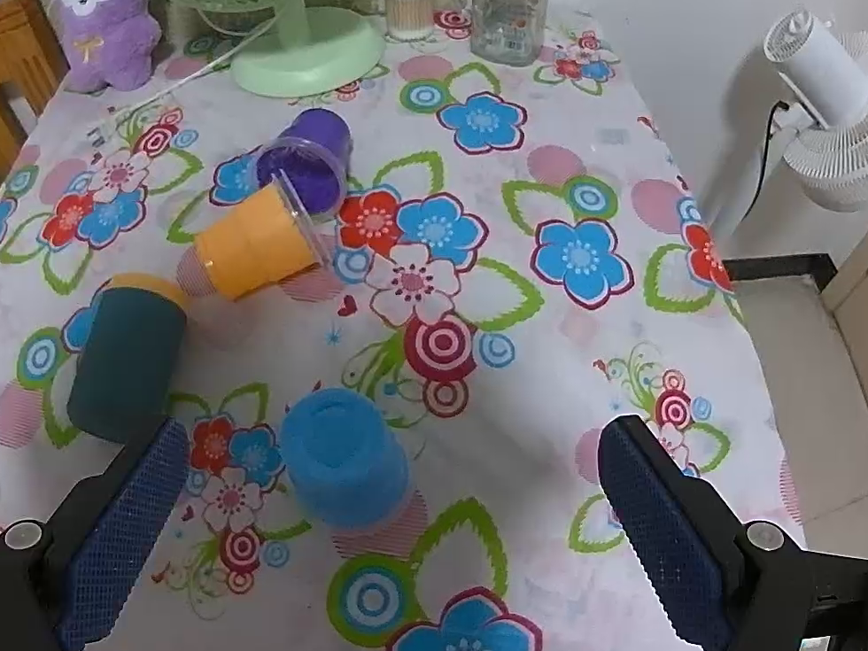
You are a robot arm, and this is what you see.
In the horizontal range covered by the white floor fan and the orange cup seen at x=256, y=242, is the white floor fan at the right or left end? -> right
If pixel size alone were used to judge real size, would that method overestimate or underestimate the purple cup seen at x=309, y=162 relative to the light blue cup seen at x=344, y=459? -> underestimate
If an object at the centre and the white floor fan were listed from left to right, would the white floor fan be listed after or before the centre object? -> after
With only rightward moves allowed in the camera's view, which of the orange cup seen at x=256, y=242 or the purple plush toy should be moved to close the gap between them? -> the purple plush toy
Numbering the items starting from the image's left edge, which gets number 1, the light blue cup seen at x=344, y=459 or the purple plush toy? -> the purple plush toy
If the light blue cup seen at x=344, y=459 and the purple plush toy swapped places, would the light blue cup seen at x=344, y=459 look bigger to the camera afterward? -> no
